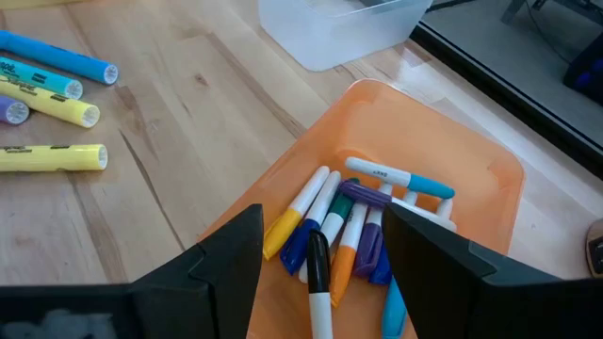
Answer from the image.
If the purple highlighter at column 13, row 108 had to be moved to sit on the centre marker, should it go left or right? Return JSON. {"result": "right"}
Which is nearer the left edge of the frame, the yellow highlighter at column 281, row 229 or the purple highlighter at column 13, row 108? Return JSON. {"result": "the purple highlighter"}
